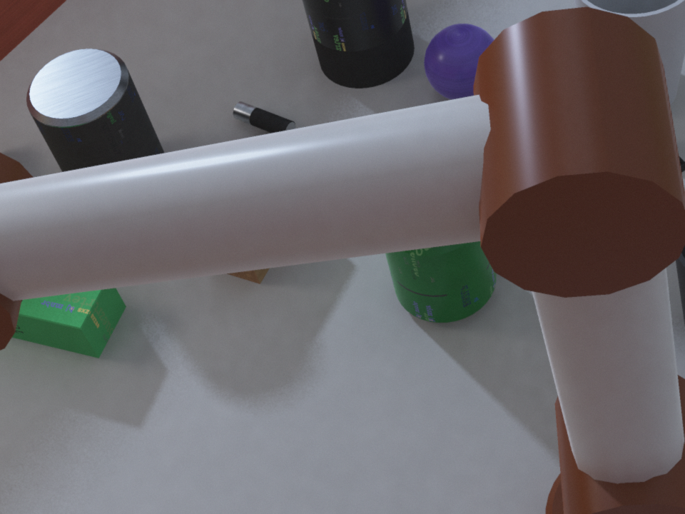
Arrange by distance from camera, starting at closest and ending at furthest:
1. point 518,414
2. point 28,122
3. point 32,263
point 32,263 < point 518,414 < point 28,122

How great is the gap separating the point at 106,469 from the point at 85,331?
0.310 feet

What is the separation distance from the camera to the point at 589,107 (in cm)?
44.4

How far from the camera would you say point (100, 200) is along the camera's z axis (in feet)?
1.807

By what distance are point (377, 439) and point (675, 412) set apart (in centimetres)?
25.5

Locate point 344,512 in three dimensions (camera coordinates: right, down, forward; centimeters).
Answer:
(0.2, 15.6, 79.1)

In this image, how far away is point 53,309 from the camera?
877 millimetres

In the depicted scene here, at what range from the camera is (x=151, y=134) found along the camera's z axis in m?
0.941

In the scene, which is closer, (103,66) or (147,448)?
(147,448)

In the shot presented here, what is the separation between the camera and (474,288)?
0.834 metres

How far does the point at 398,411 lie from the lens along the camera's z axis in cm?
82.6

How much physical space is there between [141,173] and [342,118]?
1.483 feet

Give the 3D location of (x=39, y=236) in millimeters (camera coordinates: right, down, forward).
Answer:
(-132, -9, 565)

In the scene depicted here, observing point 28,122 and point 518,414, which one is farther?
point 28,122

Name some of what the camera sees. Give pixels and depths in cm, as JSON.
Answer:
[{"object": "ball", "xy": [455, 59], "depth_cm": 93.1}, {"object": "can", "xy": [90, 111], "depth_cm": 88.1}]

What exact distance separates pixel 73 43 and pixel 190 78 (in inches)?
4.81

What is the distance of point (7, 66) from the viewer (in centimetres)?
109.1

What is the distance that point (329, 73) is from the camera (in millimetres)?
1006
